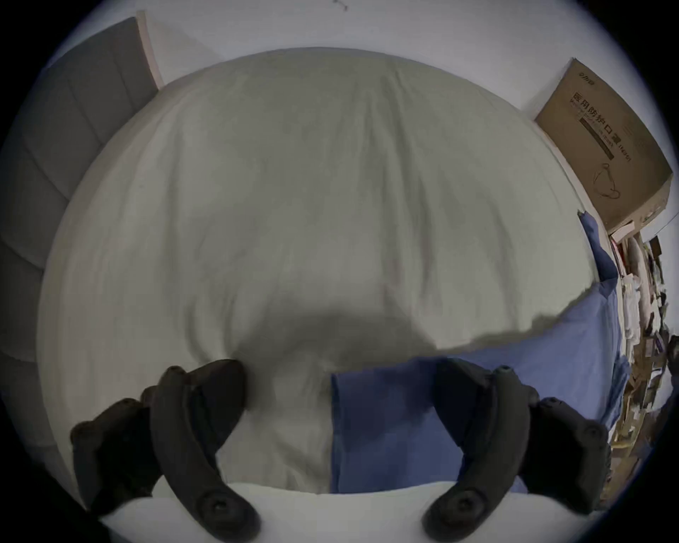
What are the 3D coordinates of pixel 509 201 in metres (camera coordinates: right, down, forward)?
(0.153, -0.065, 0.132)

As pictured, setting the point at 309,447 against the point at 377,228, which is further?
the point at 377,228

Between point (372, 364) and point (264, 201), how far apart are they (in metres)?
0.106

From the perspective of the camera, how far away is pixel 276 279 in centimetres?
9.4

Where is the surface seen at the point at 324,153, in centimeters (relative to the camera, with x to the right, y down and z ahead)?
(-1.1, -8.4, 12.7)

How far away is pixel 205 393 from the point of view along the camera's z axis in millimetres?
52

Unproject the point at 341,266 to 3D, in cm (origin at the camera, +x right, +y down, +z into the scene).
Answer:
(0.1, -0.3, 9.9)

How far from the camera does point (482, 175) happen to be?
0.457ft

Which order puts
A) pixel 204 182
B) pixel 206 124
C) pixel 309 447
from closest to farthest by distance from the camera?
pixel 309 447
pixel 204 182
pixel 206 124

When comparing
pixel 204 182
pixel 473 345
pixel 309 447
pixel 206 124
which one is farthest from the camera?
pixel 206 124

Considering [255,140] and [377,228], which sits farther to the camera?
[255,140]

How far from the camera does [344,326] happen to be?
88mm

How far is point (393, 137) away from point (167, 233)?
0.186 m

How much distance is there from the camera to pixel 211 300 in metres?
0.087

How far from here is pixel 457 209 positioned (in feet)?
0.392

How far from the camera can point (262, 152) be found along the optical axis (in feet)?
0.413

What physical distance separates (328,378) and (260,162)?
0.140 m

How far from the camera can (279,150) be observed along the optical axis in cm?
12.7

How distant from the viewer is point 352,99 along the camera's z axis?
6.58 inches

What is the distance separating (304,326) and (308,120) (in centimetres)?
17.0

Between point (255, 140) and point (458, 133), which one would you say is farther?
point (458, 133)

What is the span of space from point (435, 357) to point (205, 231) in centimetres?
14.2

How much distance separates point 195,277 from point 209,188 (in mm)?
65
